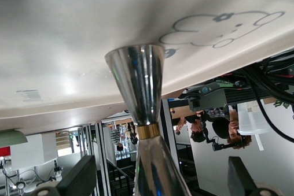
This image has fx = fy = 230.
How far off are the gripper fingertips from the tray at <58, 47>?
10.7 cm.
